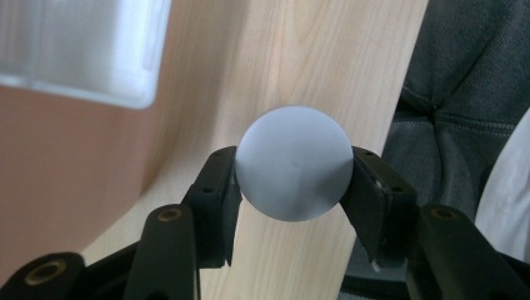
In reality, the pale round disc is forty millimetres wide.
